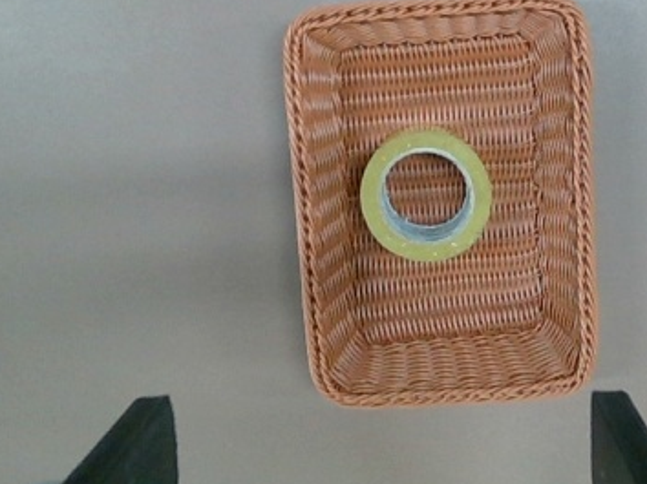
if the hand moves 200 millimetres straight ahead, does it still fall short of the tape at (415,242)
yes
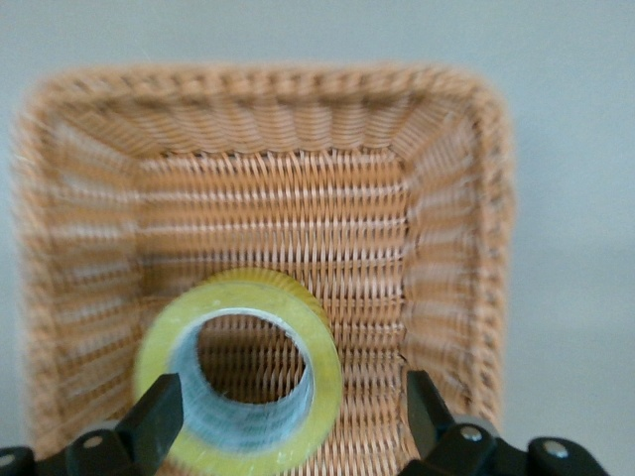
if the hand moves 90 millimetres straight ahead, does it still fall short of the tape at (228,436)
no
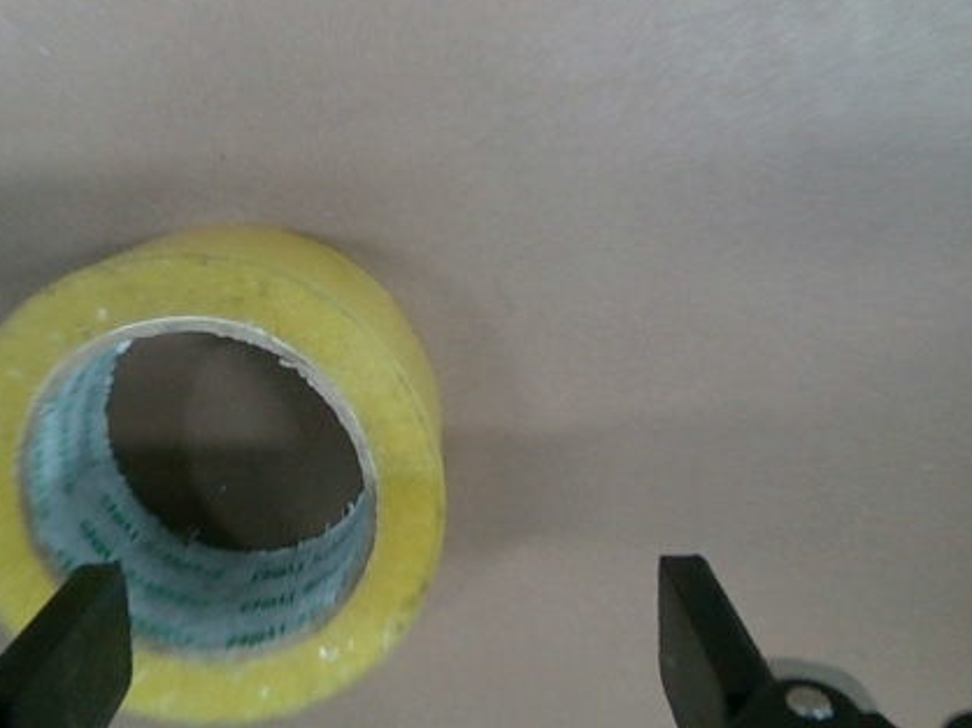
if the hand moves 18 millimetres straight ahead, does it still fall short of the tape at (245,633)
yes
